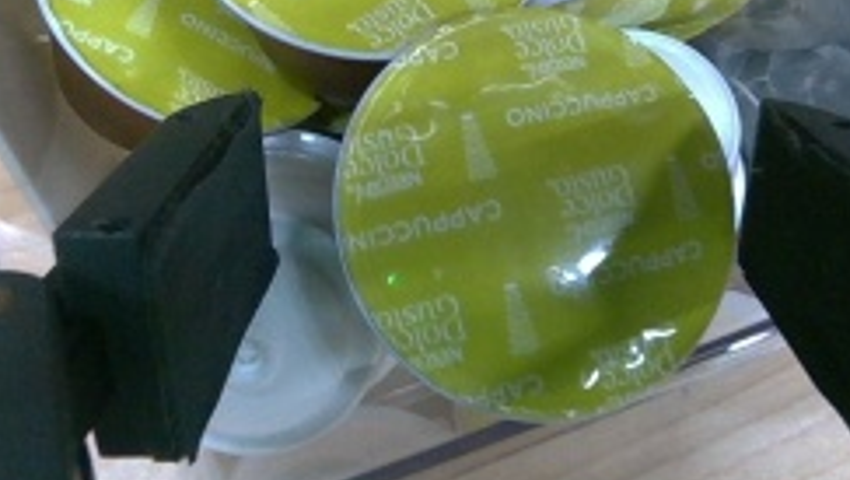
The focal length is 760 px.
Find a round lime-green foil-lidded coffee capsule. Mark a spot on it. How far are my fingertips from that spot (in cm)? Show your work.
Where the fingertips would meet: at (491, 128), depth: about 10.8 cm
Round lime-green foil-lidded coffee capsule: at (536, 240), depth: about 9.5 cm
Forward = object depth - fingertip depth = 9.5 - 10.8 = -1.3 cm
Right of the fingertips: about 0.5 cm
Down from the fingertips: about 1.4 cm
Distance = sqrt(forward^2 + right^2 + down^2) = sqrt((-1.3)^2 + 0.5^2 + 1.4^2) = 2.0 cm
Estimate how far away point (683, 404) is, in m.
0.174
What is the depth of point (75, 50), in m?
0.111
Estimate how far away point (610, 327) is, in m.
0.096
